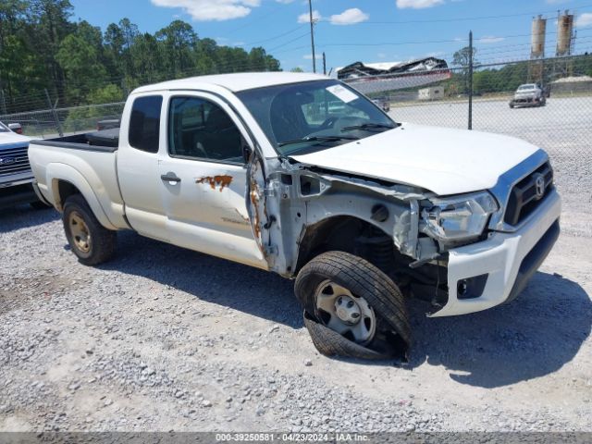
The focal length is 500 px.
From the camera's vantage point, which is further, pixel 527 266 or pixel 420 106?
pixel 420 106

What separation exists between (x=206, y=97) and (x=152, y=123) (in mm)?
745

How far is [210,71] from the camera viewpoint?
143 feet

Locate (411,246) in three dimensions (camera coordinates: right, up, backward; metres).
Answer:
(0.71, -0.15, -3.08)

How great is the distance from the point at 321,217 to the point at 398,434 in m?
1.47

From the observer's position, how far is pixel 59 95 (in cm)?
5269

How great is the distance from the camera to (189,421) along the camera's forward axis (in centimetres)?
311

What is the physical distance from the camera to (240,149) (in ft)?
13.1

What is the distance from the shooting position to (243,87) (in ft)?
13.8

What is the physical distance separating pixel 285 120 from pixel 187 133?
3.10 feet

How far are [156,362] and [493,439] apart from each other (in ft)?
7.88

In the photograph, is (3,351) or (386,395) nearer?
(386,395)

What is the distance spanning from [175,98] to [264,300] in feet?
6.62

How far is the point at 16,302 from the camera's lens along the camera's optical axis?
514 cm

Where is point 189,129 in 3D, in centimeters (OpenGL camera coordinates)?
(-95, 82, -443)

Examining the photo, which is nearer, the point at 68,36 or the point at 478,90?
the point at 478,90

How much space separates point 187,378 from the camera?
11.7ft

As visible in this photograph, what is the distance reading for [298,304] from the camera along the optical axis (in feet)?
14.8

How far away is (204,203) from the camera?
4176 millimetres

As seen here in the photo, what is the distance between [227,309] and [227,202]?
111cm

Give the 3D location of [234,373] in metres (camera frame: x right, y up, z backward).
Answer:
(-0.44, -1.08, -3.56)

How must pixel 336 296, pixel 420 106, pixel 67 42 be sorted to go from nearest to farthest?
pixel 336 296
pixel 420 106
pixel 67 42

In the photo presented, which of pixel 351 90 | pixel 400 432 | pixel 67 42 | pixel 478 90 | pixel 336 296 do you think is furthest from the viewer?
pixel 67 42
